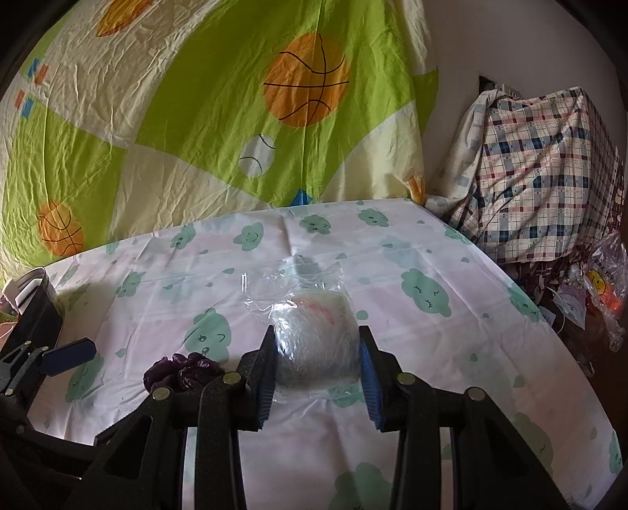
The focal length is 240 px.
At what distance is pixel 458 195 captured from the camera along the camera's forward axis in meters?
0.40

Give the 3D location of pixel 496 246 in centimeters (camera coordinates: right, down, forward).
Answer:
(35.8, -4.7, 38.2)

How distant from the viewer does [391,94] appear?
0.944 ft

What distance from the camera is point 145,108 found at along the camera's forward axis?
9.09 inches

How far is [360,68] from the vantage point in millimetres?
276

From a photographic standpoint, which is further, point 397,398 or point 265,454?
point 265,454

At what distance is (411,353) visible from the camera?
6.65 inches

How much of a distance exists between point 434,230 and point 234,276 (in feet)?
0.92

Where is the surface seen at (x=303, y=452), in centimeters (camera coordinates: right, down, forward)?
(-0.8, 10.9, 11.4)

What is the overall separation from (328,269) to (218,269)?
0.423 ft

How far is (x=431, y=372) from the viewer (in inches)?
6.01

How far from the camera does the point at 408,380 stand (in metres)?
0.07

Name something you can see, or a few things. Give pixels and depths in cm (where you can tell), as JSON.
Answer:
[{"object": "clear plastic bag", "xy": [316, 337]}, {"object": "smiley", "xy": [601, 283]}, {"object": "basketball-print quilt", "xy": [196, 130], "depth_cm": 29.8}]

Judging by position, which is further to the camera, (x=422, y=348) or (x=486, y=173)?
(x=486, y=173)

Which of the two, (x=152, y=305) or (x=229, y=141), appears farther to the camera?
(x=229, y=141)

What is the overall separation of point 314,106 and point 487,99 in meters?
0.35

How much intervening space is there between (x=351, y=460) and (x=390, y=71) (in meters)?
0.46

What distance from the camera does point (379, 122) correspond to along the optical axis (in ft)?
1.07
